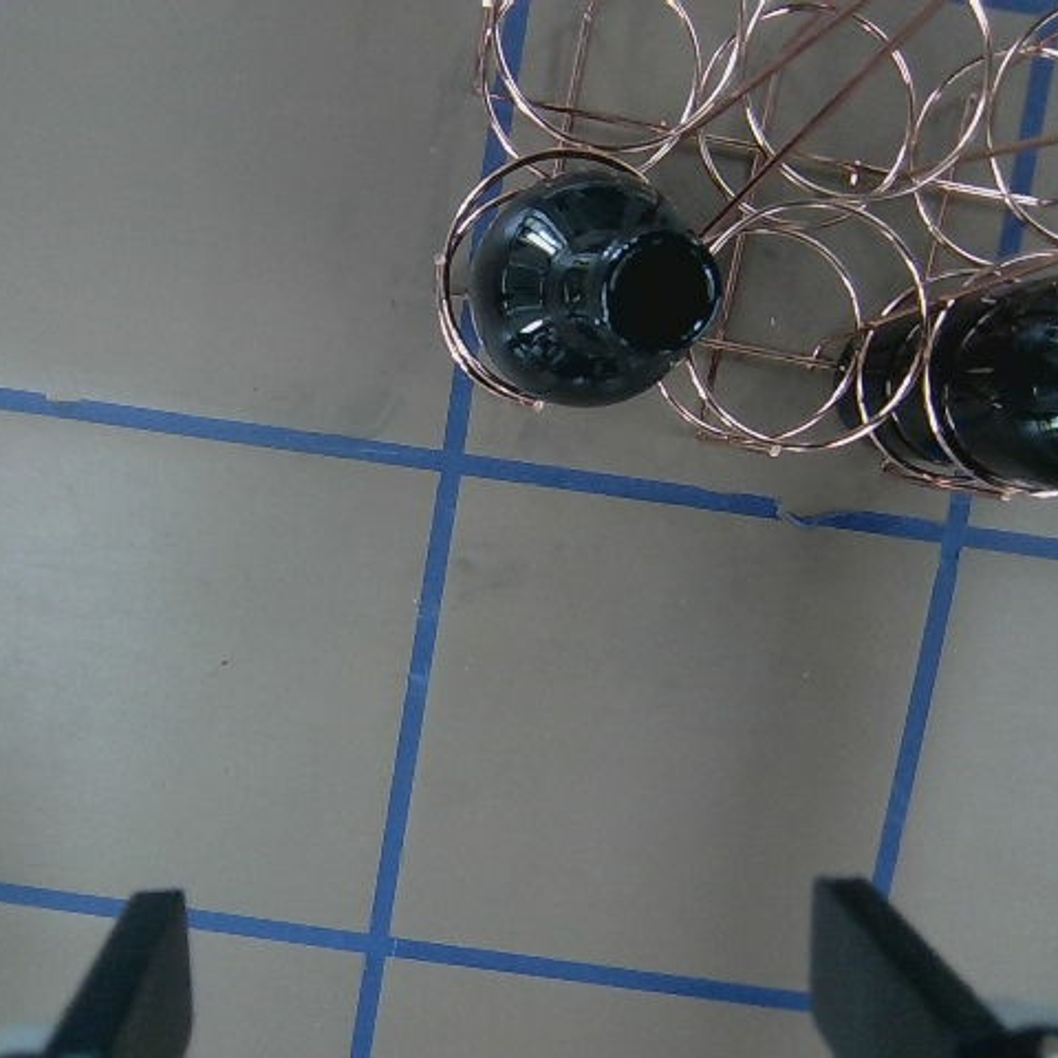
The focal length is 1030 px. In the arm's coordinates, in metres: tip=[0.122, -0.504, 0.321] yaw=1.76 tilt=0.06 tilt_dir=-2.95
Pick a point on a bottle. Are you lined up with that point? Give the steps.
Bottle: pixel (596, 287)
Where the gripper would land: (445, 617)
Gap right in the picture ≈ 0.030 m
Gap up in the picture ≈ 0.106 m
Picture right, in the arm's axes = (cos(yaw), sin(yaw)) = (cos(1.76), sin(1.76)) = (-0.188, 0.982)
Picture up, in the arm's axes = (-sin(yaw), cos(yaw)) = (-0.982, -0.188)
Move = gap right × picture right + gap up × picture up = 0.030 × (-0.188, 0.982) + 0.106 × (-0.982, -0.188) = (-0.110, 0.010) m
Goal = tip + move = (0.122, -0.504) + (-0.110, 0.010) = (0.012, -0.494) m
Distance to move = √((-0.110)² + 0.010²) = 0.110 m
Lined up (within 0.02 m)? 0.110 ≥ 0.02, so no
